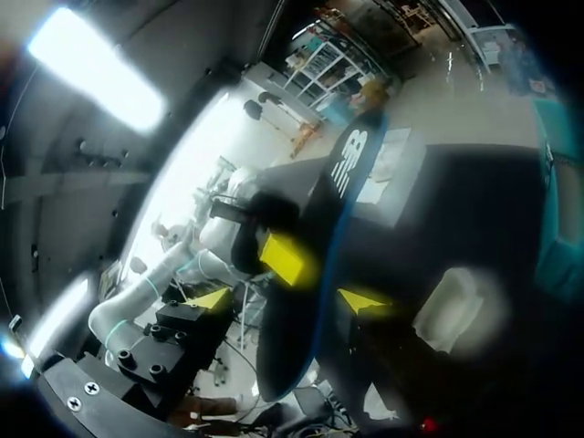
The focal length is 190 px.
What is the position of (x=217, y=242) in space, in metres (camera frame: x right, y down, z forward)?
(-0.134, 0.041, 0.359)

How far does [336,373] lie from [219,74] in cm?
545.8

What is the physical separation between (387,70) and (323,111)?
5.264 feet

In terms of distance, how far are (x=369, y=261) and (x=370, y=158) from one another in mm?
420

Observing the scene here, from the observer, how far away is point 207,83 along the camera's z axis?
355.5 centimetres

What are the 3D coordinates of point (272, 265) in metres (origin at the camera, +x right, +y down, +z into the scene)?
(-0.010, 0.034, 0.143)

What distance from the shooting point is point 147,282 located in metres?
0.481

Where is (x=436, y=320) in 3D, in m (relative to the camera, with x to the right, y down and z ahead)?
(0.232, 0.153, 0.198)

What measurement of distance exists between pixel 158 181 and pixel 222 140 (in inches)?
71.48

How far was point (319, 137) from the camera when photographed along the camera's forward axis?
166.33 inches

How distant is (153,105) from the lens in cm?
163.9

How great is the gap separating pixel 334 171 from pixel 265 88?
5.159 metres

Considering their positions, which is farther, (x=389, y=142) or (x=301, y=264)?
(x=389, y=142)

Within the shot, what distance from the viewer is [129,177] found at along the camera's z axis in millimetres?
2968

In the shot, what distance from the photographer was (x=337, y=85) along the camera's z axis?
302.4 cm

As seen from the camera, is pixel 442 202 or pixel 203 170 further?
pixel 203 170

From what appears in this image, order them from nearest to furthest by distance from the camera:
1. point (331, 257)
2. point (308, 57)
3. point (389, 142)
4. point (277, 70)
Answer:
point (331, 257) → point (389, 142) → point (308, 57) → point (277, 70)

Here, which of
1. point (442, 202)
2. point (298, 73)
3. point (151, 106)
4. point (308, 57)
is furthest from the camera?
point (298, 73)

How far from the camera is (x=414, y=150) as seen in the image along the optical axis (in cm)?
42.2

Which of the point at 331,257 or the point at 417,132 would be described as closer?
the point at 331,257

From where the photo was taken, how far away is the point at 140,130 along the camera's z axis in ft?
9.322

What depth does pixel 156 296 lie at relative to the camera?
1.622 ft

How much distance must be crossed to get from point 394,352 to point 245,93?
5.161m
